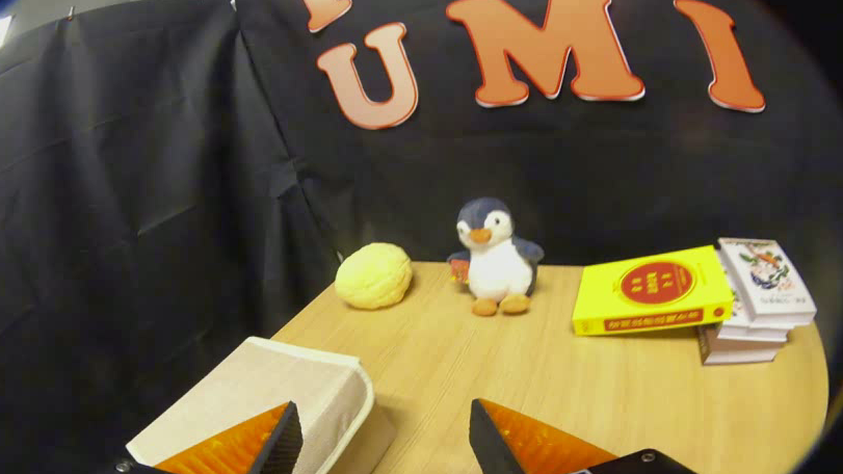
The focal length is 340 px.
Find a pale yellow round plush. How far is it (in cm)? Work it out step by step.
Position in the image: (373, 277)
Endpoints: (336, 275), (412, 275)
Span in pixels = 412 − 336 = 76 px
Actual span ≈ 15.6 cm
Depth = focal length × actual span / span in pixels = 340 × 15.6 / 76 = 69.8 cm
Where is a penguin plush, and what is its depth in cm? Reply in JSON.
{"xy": [502, 256], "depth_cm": 57.7}
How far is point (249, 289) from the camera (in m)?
1.078
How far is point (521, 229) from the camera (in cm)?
76.1
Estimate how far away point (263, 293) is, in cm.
111.9
